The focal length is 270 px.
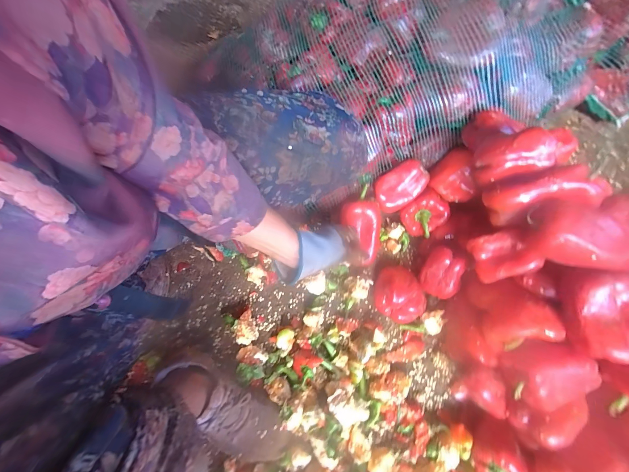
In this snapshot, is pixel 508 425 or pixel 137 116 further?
pixel 508 425

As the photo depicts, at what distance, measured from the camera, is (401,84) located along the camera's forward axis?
41.7cm

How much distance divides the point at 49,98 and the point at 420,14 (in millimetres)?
455

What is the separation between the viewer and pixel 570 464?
30.6 cm

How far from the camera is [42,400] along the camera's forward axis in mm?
153

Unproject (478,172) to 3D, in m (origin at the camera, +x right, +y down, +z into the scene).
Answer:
(0.229, -0.088, 0.377)

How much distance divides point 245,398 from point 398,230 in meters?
0.39

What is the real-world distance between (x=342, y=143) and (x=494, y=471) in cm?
47.2

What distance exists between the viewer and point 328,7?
1.305 ft

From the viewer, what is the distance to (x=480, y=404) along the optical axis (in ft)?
1.29

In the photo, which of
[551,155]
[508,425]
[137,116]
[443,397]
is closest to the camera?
[137,116]

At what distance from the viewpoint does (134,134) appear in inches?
6.86

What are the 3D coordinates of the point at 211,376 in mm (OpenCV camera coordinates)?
(-152, 208, 397)

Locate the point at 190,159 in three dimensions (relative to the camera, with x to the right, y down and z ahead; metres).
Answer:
(-0.105, -0.064, 0.228)

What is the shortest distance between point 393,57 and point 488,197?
0.816 ft

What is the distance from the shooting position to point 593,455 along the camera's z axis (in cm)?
30.1

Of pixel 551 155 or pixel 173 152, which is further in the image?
pixel 551 155

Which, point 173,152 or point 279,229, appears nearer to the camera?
point 173,152

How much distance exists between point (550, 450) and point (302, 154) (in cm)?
46.0

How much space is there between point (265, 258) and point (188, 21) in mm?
581

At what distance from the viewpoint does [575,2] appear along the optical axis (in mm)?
381

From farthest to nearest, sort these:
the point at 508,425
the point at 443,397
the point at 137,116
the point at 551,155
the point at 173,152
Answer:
the point at 443,397, the point at 508,425, the point at 551,155, the point at 173,152, the point at 137,116

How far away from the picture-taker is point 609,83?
462 millimetres
